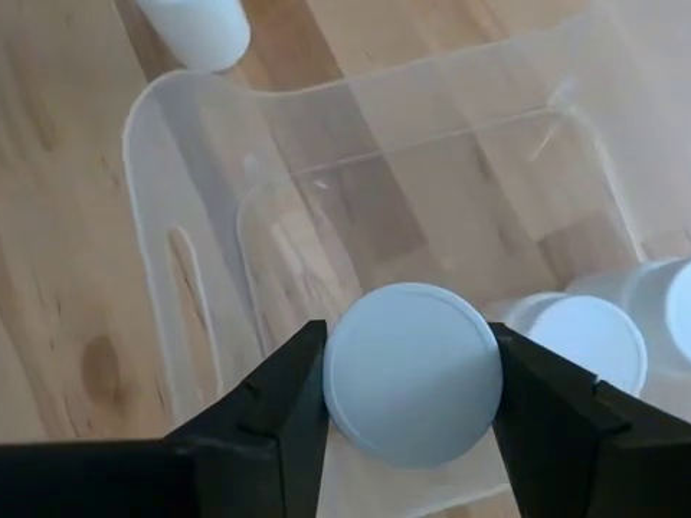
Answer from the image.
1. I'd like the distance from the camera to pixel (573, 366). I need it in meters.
0.078 meters
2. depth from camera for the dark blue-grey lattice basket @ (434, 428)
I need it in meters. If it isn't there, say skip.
skip
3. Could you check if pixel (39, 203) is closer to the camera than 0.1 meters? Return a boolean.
False
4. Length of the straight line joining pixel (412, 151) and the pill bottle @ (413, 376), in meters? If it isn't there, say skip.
0.154 meters
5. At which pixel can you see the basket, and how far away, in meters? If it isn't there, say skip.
(189, 173), 0.225 meters
